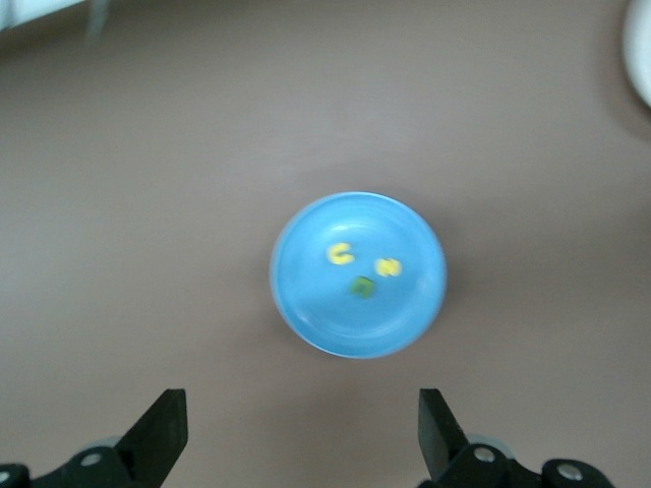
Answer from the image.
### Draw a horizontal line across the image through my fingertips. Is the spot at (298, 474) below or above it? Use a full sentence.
The spot at (298, 474) appears below the fingertips in the image.

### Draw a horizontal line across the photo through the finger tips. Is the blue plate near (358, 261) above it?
Yes.

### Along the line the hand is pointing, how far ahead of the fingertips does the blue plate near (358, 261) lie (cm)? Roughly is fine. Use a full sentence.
Measured along the approach axis, the fingertips are short of the blue plate near (358, 261) by 31 cm.

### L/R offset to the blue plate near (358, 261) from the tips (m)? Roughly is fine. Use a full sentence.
The horizontal offset in the image from the tool tip to the blue plate near (358, 261) is 0.05 m right.

